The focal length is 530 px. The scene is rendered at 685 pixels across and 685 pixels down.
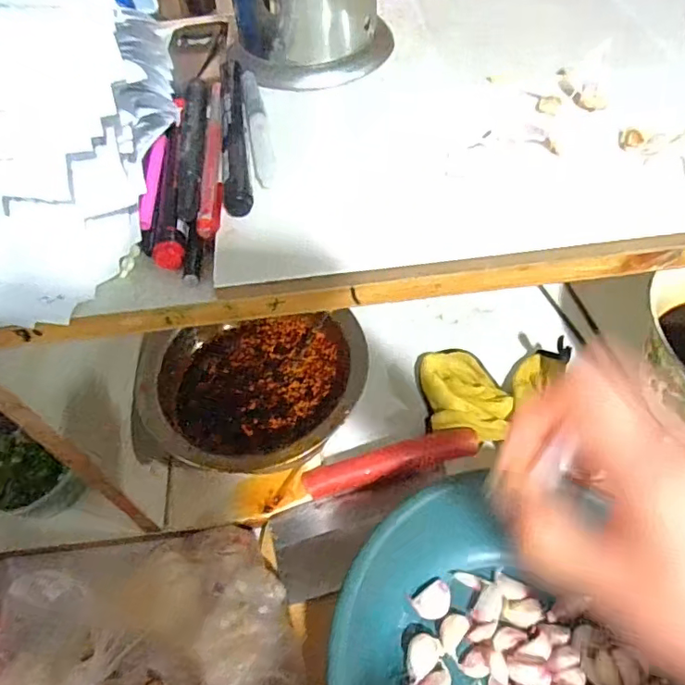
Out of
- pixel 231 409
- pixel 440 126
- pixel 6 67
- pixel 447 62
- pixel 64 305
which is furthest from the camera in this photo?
pixel 231 409

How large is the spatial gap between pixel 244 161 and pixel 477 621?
40.8 cm

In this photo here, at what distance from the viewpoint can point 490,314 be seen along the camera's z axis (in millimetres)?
654

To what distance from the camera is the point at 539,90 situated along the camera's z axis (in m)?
0.333

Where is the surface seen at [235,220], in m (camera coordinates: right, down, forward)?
(-0.056, -0.064, 0.280)

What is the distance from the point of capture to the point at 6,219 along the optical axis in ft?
0.870

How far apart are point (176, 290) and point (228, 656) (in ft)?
0.967

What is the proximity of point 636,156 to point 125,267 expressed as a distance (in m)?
0.279

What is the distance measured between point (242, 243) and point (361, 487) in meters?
0.332

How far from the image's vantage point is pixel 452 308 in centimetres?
66.1

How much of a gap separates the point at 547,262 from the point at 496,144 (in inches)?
3.31

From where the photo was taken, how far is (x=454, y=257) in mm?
262

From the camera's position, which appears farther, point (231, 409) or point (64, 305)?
point (231, 409)

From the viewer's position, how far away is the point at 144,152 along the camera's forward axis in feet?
1.007

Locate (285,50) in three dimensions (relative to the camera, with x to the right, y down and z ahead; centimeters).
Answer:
(-3.9, -19.8, 35.9)

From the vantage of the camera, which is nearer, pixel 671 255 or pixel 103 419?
pixel 671 255

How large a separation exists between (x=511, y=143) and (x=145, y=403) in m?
0.379

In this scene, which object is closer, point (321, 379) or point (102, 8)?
point (102, 8)

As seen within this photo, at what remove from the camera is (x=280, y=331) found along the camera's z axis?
1.902 ft

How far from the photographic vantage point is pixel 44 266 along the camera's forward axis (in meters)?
0.269

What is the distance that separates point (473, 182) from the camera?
292mm

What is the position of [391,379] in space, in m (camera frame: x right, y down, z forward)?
(0.056, 0.043, 0.615)

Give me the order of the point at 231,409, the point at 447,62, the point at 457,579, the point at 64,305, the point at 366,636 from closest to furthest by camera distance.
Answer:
the point at 64,305 → the point at 447,62 → the point at 366,636 → the point at 457,579 → the point at 231,409
